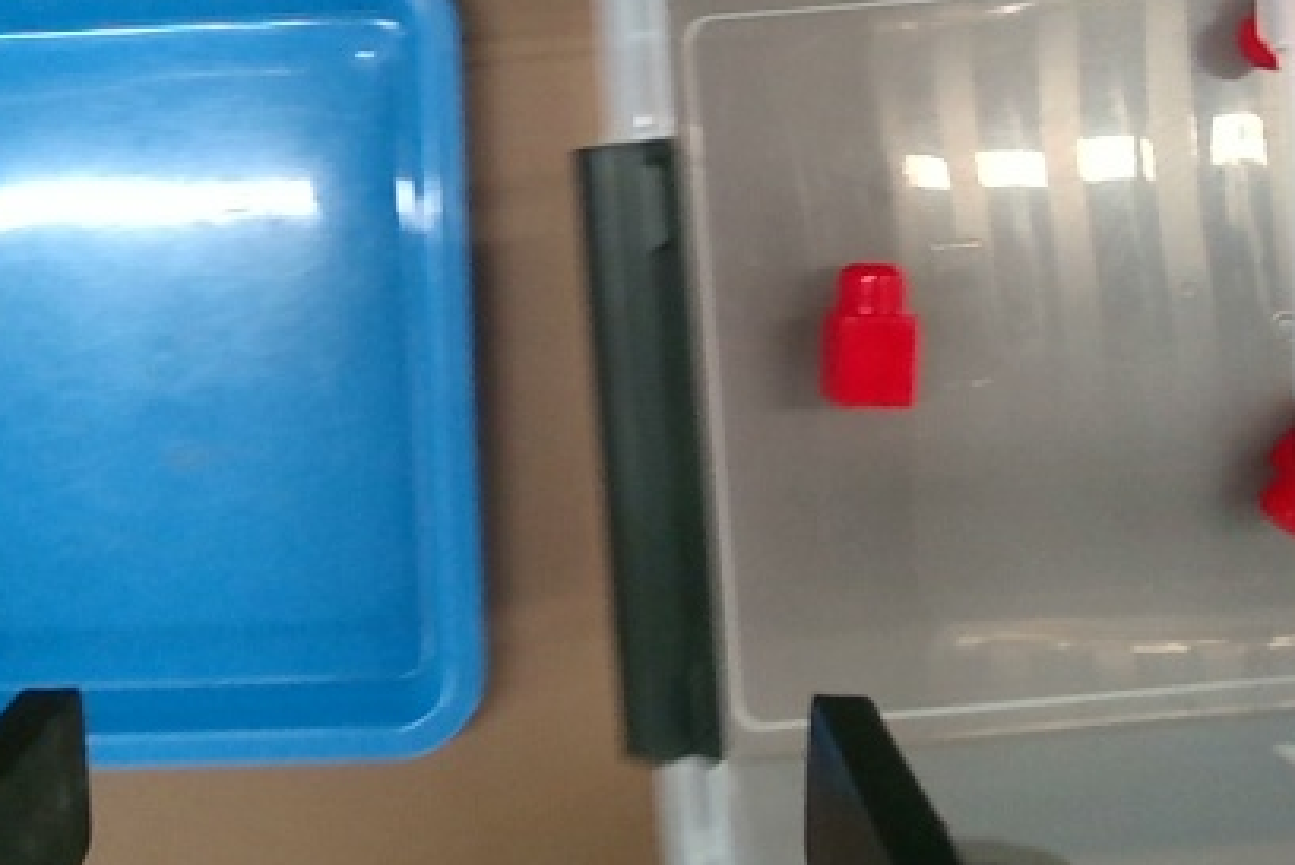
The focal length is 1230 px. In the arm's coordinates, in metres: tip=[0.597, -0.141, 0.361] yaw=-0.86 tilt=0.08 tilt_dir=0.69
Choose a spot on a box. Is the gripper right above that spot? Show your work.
Box: pixel (926, 11)
Going straight down, the gripper lands at: (500, 441)
Offset right in the image ≈ 0.183 m
Offset up in the image ≈ 0.177 m
Image right, in the arm's axes = (cos(yaw), sin(yaw)) = (cos(-0.86), sin(-0.86)) = (0.652, -0.758)
Image up, in the arm's axes = (-sin(yaw), cos(yaw)) = (0.758, 0.652)
Move = offset right × image right + offset up × image up = 0.183 × (0.652, -0.758) + 0.177 × (0.758, 0.652) = (0.253, -0.023) m
Target = tip + move = (0.597, -0.141) + (0.253, -0.023) = (0.850, -0.164) m
Length of the move = √(0.253² + (-0.023)²) = 0.254 m
Lined up (within 0.02 m)? 0.254 ≥ 0.02, so no
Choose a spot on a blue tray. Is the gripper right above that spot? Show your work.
Blue tray: pixel (144, 274)
Going straight down, the gripper lands at: (500, 441)
Offset right in the image ≈ -0.150 m
Offset up in the image ≈ 0.075 m
Image right, in the arm's axes = (cos(yaw), sin(yaw)) = (cos(-0.86), sin(-0.86)) = (0.652, -0.758)
Image up, in the arm's axes = (-sin(yaw), cos(yaw)) = (0.758, 0.652)
Move = offset right × image right + offset up × image up = -0.150 × (0.652, -0.758) + 0.075 × (0.758, 0.652) = (-0.041, 0.163) m
Target = tip + move = (0.597, -0.141) + (-0.041, 0.163) = (0.556, 0.022) m
Length of the move = √((-0.041)² + 0.163²) = 0.168 m
Lined up (within 0.02 m)? 0.168 ≥ 0.02, so no
